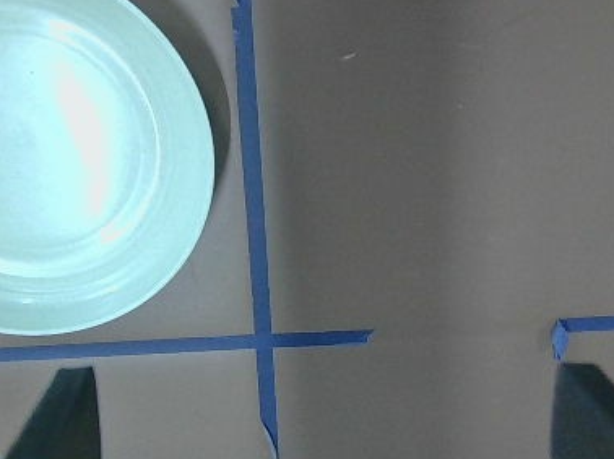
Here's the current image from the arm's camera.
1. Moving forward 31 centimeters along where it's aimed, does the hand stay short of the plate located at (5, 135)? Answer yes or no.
no
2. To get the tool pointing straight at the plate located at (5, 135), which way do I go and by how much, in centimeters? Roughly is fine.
left by 15 centimeters; up by 2 centimeters
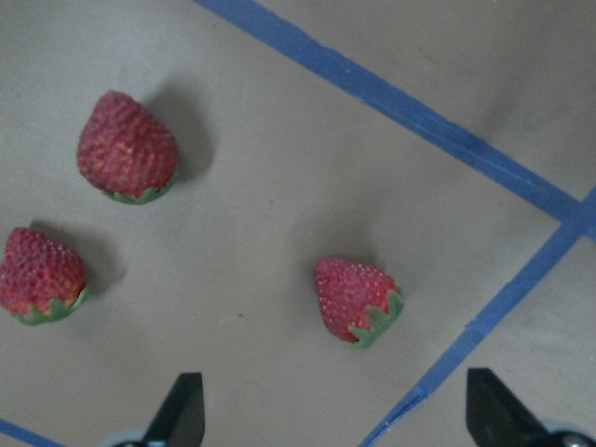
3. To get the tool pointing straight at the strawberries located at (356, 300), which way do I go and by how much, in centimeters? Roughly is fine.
right by 1 centimeter; up by 3 centimeters
